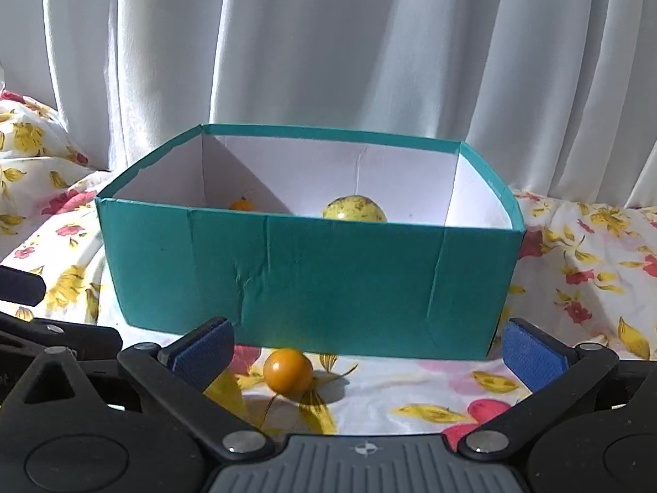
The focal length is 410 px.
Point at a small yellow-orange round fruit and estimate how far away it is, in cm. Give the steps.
Location: (289, 371)
Opposite edges: (263, 362), (313, 383)
Apparent size = √((313 - 263)² + (383 - 362)²) = 54 px
Actual size ≈ 3.3 cm
Distance from the camera = focal length × actual size / apparent size = 410 × 3.3 / 54 = 25.1 cm
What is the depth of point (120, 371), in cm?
7.4
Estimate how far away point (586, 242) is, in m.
0.46
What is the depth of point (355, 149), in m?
0.42
